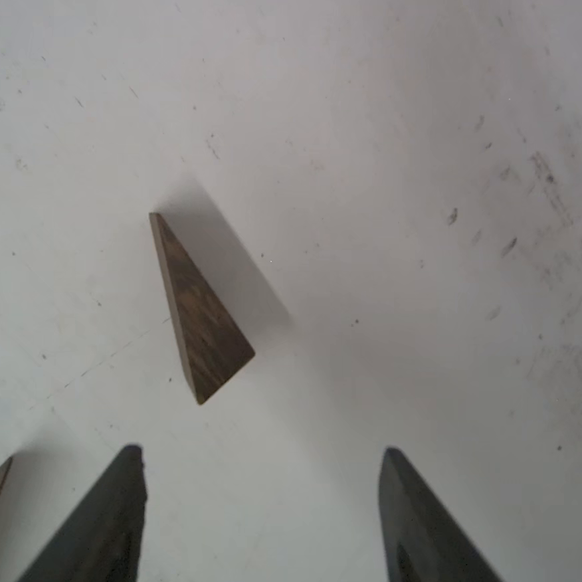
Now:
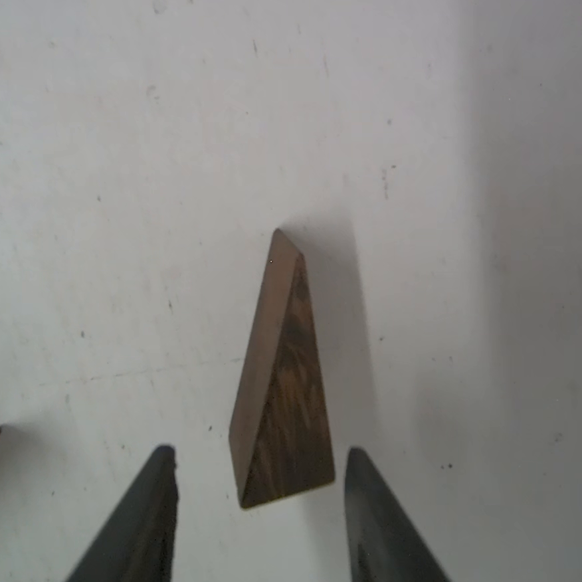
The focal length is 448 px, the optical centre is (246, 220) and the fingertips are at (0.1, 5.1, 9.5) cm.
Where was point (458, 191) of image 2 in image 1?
[265, 130]
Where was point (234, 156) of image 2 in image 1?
[98, 179]
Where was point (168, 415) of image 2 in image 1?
[134, 386]
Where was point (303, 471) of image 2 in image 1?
[228, 356]
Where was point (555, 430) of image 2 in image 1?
[415, 260]
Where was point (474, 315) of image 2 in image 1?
[318, 208]
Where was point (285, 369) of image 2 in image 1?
[182, 292]
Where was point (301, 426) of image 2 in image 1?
[212, 326]
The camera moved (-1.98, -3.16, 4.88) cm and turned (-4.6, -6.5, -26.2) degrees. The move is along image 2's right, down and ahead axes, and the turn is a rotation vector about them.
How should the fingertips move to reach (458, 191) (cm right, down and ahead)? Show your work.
Match in image 1: (265, 130)
Lens distortion: small
With the camera's turn undone = (265, 130) rotated by (4.6, 6.5, 26.2) degrees = (363, 121)
Shift in x = 363 - 458 = -95 px
Pixels from centre = 363 - 246 = 117 px
Depth = (focal length × move right - pixels from centre × move ahead) / shift = (448 × (-1.98) - 117 × 4.88) / (-95) = (-887.04 - 570.96) / (-95) = -1458 / (-95) = 15.3 cm
Right of the camera = (x - centre x) × depth / focal length = (458 - 246) × 15.3 / 448 = 7.2 cm
Down from the camera = (y - centre y) × depth / focal length = (191 - 220) × 15.3 / 448 = -1.0 cm
Offset = (right, down, depth) - fingertips = (7.2, -1.0, 15.3) - (0.1, 5.1, 9.5) = (7.1, -6.1, 5.8) cm
Would the fingertips close on that exact spot? no
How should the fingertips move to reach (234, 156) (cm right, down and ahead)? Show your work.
Match in image 1: (98, 179)
Lens distortion: small
With the camera's turn undone = (98, 179) rotated by (4.6, 6.5, 26.2) degrees = (190, 96)
Shift in y = 96 - 156 = -60 px
Pixels from centre = 96 - 220 = -124 px
Depth = (focal length × move down - pixels from centre × move ahead) / shift = (448 × (-3.16) - (-124) × 4.88) / (-60) = (-1415.68 - (-605.12)) / (-60) = -810.56 / (-60) = 13.5 cm
Right of the camera = (x - centre x) × depth / focal length = (234 - 246) × 13.5 / 448 = -0.4 cm
Down from the camera = (y - centre y) × depth / focal length = (156 - 220) × 13.5 / 448 = -1.9 cm
Offset = (right, down, depth) - fingertips = (-0.4, -1.9, 13.5) - (0.1, 5.1, 9.5) = (-0.5, -7.0, 4.0) cm
Would the fingertips close on that exact spot? no
